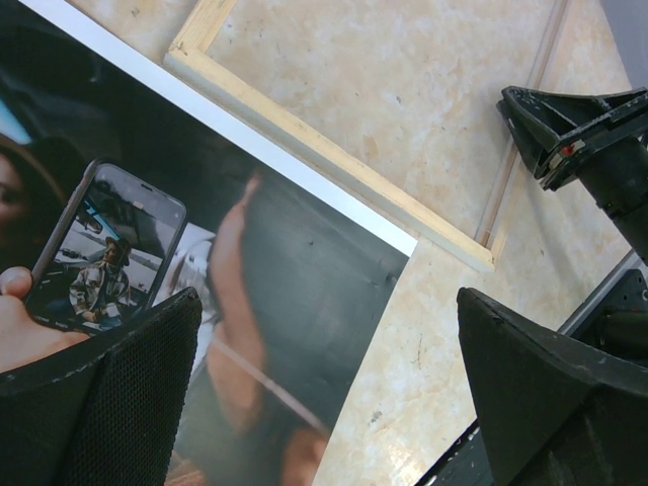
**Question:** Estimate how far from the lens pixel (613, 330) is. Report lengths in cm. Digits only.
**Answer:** 48.1

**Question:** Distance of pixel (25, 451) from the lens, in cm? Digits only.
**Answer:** 6.2

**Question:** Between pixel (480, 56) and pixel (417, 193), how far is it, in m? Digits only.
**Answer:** 0.175

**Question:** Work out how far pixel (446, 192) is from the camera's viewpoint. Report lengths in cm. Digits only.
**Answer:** 42.0

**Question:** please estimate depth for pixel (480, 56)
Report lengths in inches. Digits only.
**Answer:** 17.8

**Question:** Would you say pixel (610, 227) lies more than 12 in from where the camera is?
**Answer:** yes

